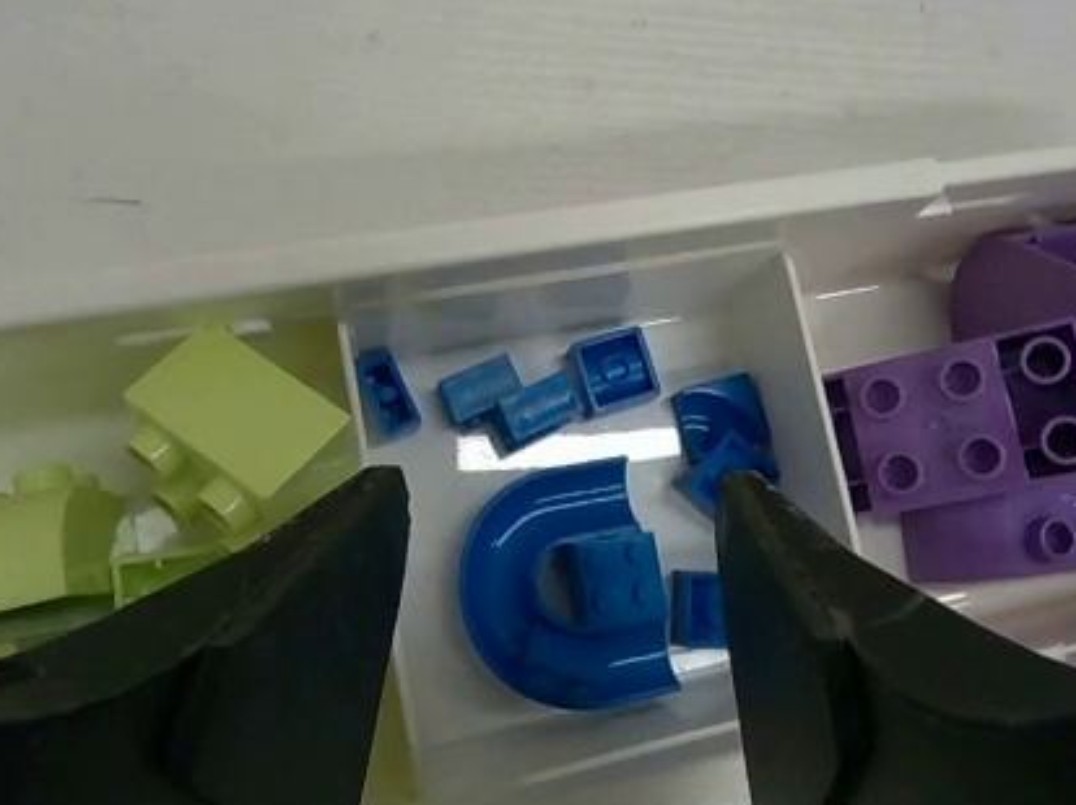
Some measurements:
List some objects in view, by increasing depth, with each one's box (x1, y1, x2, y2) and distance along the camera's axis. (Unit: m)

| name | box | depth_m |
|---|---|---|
| light green toy brick | [125, 327, 351, 535] | 0.156 |
| blue U-shaped block | [460, 457, 678, 709] | 0.194 |
| small blue toy brick | [559, 530, 668, 631] | 0.197 |
| small blue toy brick | [356, 348, 421, 439] | 0.207 |
| small blue toy brick | [437, 353, 522, 431] | 0.209 |
| small blue toy brick | [494, 371, 580, 452] | 0.209 |
| small blue toy brick | [671, 571, 728, 647] | 0.211 |
| small blue toy brick | [569, 327, 660, 415] | 0.217 |
| small blue toy brick | [671, 371, 772, 465] | 0.219 |

